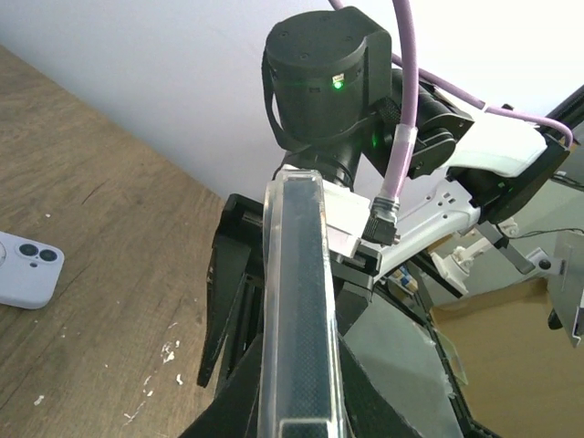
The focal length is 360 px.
**Question:** Determine whether the spot at (8, 325) or the spot at (452, 406) is closer to the camera.
**Answer:** spot at (8, 325)

**Question:** Determine whether the spot at (312, 199) or the spot at (513, 347) is closer to the camera.
**Answer:** spot at (312, 199)

**Question:** Determine whether the spot at (387, 365) or the spot at (300, 193) is closer to the camera.
**Answer:** spot at (300, 193)

**Question:** What is the depth value of the spot at (22, 224) (mm)? Leave out the unit.
**Answer:** 393

**Question:** Could you work out the distance between the spot at (312, 199) and the spot at (22, 224) (mm)? Leave out the unit.
**Answer:** 436

